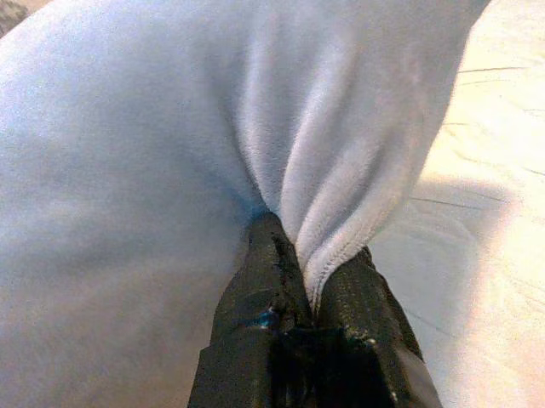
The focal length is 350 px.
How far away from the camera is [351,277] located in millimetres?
67

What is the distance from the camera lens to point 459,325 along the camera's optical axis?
0.243m

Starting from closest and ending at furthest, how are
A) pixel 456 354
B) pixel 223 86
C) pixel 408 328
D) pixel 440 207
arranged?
pixel 408 328
pixel 223 86
pixel 456 354
pixel 440 207

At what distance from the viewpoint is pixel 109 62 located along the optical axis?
0.273ft

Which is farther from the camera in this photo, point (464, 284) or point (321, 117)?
point (464, 284)

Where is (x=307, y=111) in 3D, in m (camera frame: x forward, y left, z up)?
(0.082, -0.009, 0.021)

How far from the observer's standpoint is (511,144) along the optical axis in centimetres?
35.7

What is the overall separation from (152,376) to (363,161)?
0.238 feet

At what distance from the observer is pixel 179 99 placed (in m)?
0.085

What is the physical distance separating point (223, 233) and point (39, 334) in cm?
4.8

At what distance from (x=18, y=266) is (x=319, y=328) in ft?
0.217

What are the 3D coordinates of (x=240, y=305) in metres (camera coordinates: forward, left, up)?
(0.064, 0.006, -0.020)

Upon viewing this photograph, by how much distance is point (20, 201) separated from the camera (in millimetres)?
79

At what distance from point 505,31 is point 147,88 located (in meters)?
0.669

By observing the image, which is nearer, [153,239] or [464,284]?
[153,239]

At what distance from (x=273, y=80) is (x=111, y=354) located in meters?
0.076

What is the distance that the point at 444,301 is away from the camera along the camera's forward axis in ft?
0.847

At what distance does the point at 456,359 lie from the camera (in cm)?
22.8

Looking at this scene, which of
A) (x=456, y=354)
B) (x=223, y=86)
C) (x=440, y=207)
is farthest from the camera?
(x=440, y=207)

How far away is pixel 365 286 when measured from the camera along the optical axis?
2.59 inches

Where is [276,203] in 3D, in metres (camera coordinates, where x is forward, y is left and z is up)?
(0.090, -0.001, -0.001)

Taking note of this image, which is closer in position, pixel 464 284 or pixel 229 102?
pixel 229 102

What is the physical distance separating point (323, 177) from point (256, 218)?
0.025m
